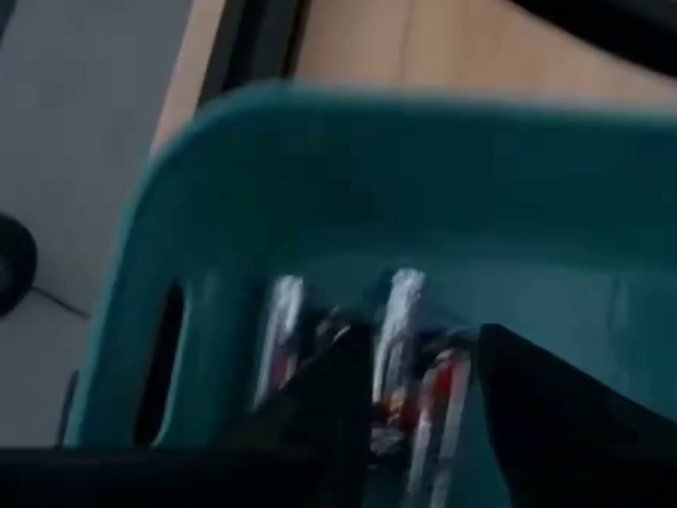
What is the distance between the camera and the point at (2,131)? approximately 43.2 in
Tell which is farther away: the point at (178,312) or the point at (289,20). the point at (289,20)
So how far away from us is the point at (333,69) in this picture? approximately 5.8 in
Estimate, in the real 3D scene, the distance from the point at (483,436) to the point at (333,69). approximately 4.4 in
